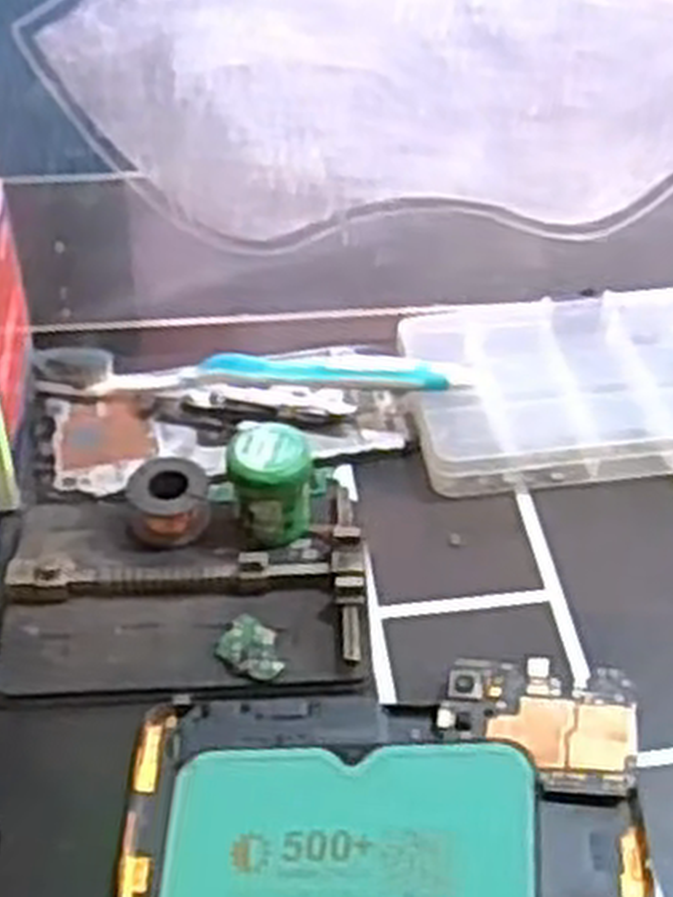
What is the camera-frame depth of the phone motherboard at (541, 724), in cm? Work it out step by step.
Opposite edges: (434, 714), (638, 750)
Actual size parallel to the image plane ≈ 7.0 cm
Apparent size = √((638 − 434)² + (750 − 714)²) = 207 px
Focal length ≈ 1280 px
Distance from the camera = focal length × actual size ÷ apparent size = 1280 × 7.0 ÷ 207 = 43.3 cm
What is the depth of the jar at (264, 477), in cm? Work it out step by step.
Opposite edges: (270, 421), (270, 548)
Actual size parallel to the image plane ≈ 4.8 cm
Apparent size = 548 − 421 = 127 px
Distance from the camera = focal length × actual size ÷ apparent size = 1280 × 4.8 ÷ 127 = 48.4 cm
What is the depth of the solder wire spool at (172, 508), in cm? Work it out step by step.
Opposite edges: (167, 457), (167, 549)
Actual size parallel to the image plane ≈ 3.5 cm
Apparent size = 549 − 457 = 92 px
Distance from the camera = focal length × actual size ÷ apparent size = 1280 × 3.5 ÷ 92 = 48.7 cm
